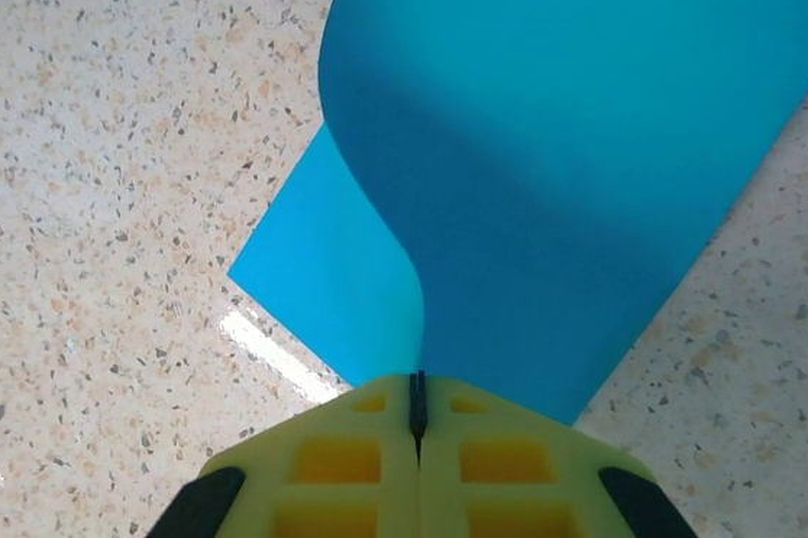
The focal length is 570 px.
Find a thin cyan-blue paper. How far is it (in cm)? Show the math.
Pixel: (578, 35)
Endpoints: (332, 10), (755, 168)
Apparent span = √((755 - 332)² + (168 - 10)²) = 452 px
Physical span ≈ 11.1 cm
Distance from the camera = focal length · physical span / apparent span = 570 · 11.1 / 452 = 14.0 cm
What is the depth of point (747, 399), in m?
0.118
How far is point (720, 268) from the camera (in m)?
0.122
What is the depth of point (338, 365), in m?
0.147
